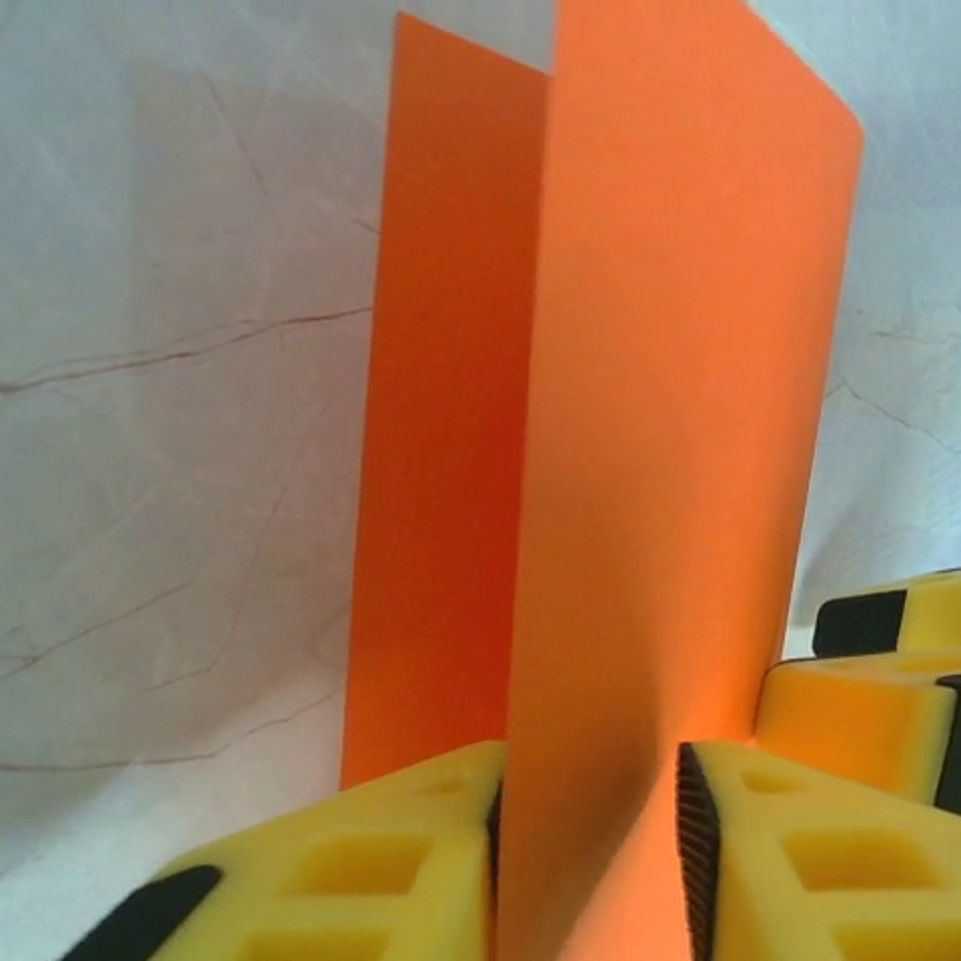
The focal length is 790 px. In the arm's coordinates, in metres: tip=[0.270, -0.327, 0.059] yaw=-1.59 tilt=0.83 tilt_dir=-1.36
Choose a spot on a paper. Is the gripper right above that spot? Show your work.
Paper: pixel (661, 381)
Going straight down, the gripper lands at: (603, 780)
Error right in the picture ≈ 0.012 m
Error up in the picture ≈ 0.045 m
Picture right, in the arm's axes = (cos(yaw), sin(yaw)) = (cos(-1.59), sin(-1.59)) = (-0.019, -1.000)
Picture up, in the arm's axes = (-sin(yaw), cos(yaw)) = (1.000, -0.019)
Move = error right × picture right + error up × picture up = 0.012 × (-0.019, -1.000) + 0.045 × (1.000, -0.019) = (0.045, -0.013) m
Target = tip + move = (0.270, -0.327) + (0.045, -0.013) = (0.315, -0.340) m
Distance to move = √(0.045² + (-0.013)²) = 0.047 m
Lined up (within 0.02 m)? 0.047 ≥ 0.02, so no
